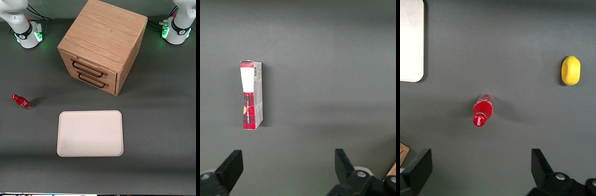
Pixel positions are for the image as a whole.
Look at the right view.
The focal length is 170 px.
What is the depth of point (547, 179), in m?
0.096
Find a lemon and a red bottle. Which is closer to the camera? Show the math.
Lemon: at (570, 70), depth ≈ 48.6 cm
Red bottle: at (482, 109), depth ≈ 41.7 cm
Compare the depths: 41.7 < 48.6
Answer: red bottle
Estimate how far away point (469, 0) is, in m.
0.504
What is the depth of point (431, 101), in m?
0.576
